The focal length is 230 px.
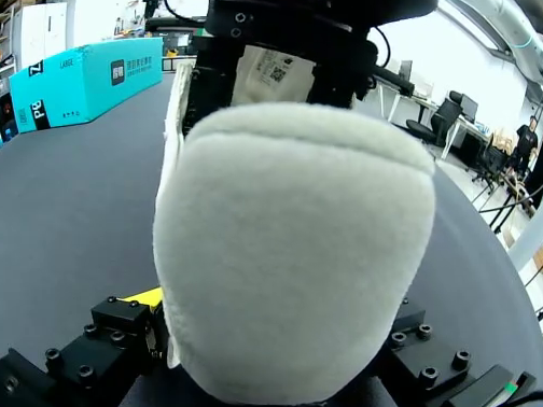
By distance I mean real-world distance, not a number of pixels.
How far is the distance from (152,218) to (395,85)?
19.1cm

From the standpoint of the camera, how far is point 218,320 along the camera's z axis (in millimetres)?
48

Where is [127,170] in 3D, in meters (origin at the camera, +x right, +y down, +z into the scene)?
(-0.156, -0.036, 0.210)

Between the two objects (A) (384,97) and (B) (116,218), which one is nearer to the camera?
(B) (116,218)

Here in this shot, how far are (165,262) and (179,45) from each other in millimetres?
3015

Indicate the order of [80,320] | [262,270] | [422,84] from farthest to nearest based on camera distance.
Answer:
[422,84] > [80,320] > [262,270]

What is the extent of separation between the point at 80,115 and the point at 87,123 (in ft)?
0.080

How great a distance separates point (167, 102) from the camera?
408 millimetres

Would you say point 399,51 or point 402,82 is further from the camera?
point 399,51

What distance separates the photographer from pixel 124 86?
0.397 metres

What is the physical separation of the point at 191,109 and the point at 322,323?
0.356 feet

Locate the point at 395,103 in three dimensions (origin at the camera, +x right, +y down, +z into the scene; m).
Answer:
(1.715, -1.348, 2.560)

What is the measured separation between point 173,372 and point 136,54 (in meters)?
0.631

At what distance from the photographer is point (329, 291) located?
4.5 cm

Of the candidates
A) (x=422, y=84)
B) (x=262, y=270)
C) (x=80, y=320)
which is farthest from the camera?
(x=422, y=84)

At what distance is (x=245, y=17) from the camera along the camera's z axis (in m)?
0.072

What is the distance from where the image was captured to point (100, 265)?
122 millimetres

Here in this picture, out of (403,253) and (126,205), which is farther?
(126,205)

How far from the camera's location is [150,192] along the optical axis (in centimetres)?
19.0

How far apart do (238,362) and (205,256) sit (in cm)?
3.3

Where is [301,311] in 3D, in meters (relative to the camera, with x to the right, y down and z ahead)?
(0.007, 0.024, 0.046)

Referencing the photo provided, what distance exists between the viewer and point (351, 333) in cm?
4.9

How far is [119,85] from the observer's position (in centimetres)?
37.4
